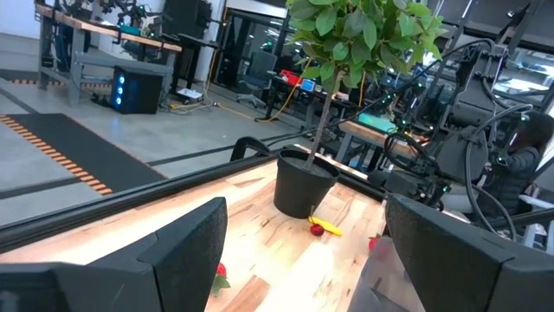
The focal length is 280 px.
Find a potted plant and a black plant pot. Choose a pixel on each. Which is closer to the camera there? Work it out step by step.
Potted plant: at (358, 35), depth ≈ 37.3 cm
Black plant pot: at (303, 187), depth ≈ 50.1 cm
Depths: 37.3 < 50.1
Answer: potted plant
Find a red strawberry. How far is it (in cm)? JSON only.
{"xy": [316, 229], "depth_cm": 50.6}
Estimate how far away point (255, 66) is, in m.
5.46
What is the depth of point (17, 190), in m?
1.63
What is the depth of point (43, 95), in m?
3.10
